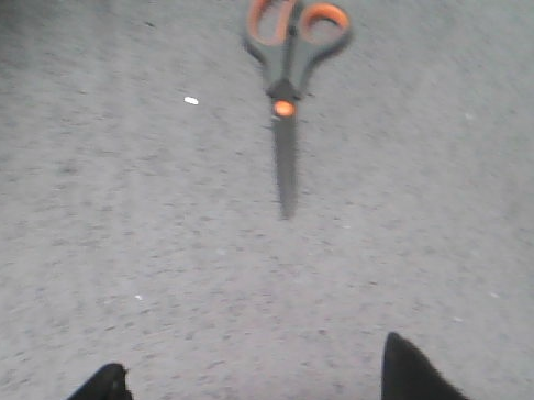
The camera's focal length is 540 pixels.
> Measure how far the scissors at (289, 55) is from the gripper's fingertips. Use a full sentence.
The scissors at (289, 55) is located 315 millimetres from the end effector's fingertips.
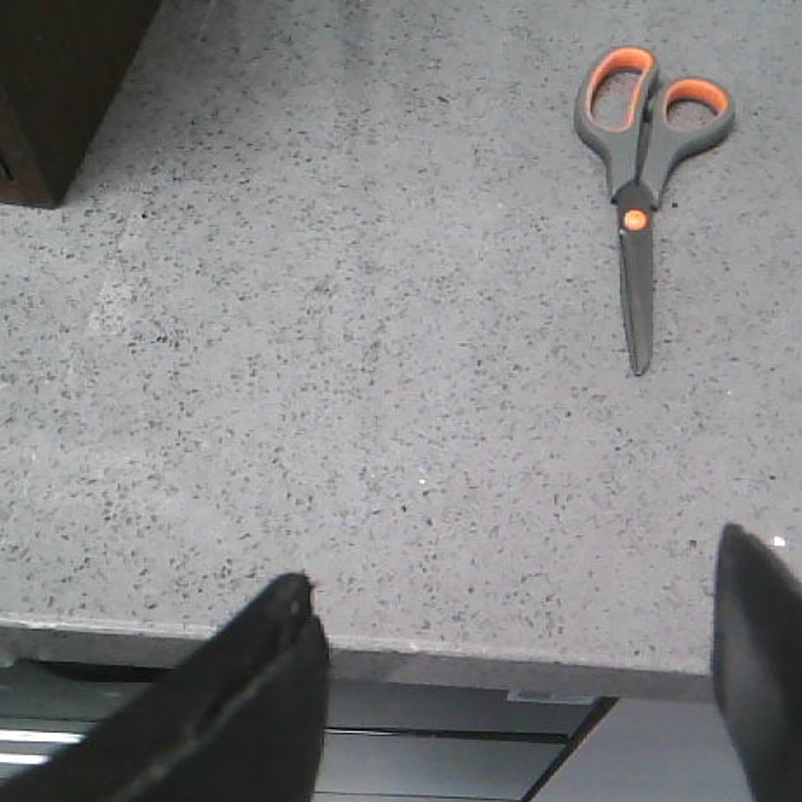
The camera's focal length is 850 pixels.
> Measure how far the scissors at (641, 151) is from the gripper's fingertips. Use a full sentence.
The scissors at (641, 151) is located 334 millimetres from the end effector's fingertips.
